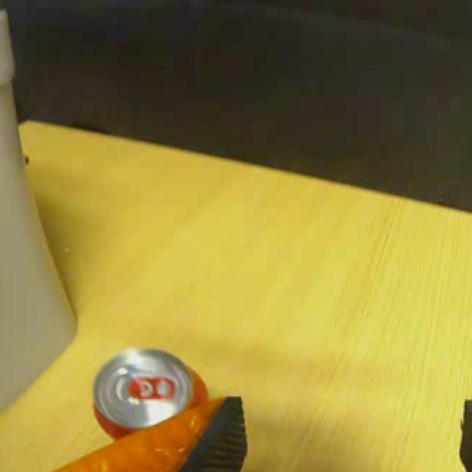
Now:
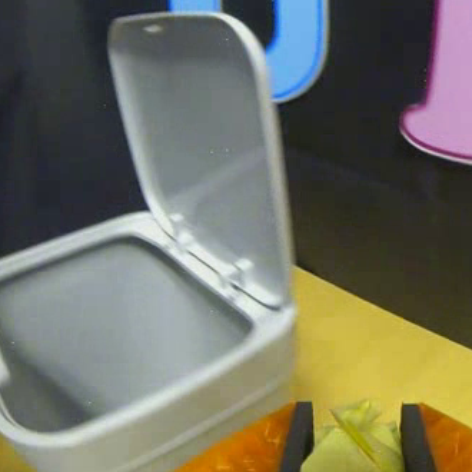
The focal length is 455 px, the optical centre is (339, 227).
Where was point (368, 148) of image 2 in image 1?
out of view
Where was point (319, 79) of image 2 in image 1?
out of view
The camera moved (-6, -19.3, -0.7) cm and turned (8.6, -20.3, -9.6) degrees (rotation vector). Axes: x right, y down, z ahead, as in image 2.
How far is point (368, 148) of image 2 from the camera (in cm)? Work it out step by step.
In image 1: out of view, so can't triangulate
Depth ≈ 52.2 cm
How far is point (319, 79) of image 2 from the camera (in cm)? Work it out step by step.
In image 1: out of view, so can't triangulate
Depth ≈ 50.7 cm
